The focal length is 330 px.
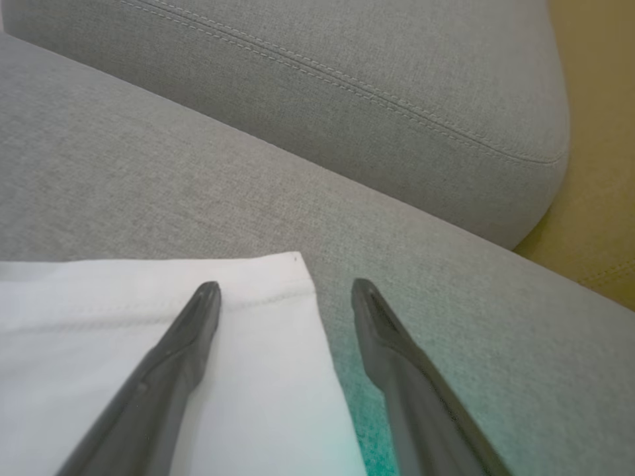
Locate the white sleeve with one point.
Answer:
[55, 330]

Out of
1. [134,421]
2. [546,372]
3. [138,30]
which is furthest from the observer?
[138,30]

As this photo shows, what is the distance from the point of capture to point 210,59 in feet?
0.853

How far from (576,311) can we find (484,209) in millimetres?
151

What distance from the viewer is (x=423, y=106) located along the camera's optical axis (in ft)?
0.877

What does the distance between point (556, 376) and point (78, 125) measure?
20.9 centimetres

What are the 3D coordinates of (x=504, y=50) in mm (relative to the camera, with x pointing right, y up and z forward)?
(159, 160, 304)

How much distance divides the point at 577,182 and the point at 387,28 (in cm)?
22.0

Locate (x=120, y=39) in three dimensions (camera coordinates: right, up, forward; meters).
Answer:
(-0.161, 0.163, 0.259)

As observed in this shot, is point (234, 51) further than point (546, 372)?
Yes

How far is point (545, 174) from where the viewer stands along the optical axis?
0.290m

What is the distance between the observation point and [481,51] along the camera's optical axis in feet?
0.959

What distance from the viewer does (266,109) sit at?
273 millimetres

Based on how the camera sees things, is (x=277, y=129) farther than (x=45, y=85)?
Yes

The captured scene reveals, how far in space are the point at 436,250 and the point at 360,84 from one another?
160 millimetres

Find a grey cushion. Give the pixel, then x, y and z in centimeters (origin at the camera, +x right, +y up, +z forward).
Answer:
(352,86), at (2.6, 11.5, 26.3)

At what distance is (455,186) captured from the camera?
11.36 inches

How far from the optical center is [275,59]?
0.258m

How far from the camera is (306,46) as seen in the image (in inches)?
10.18
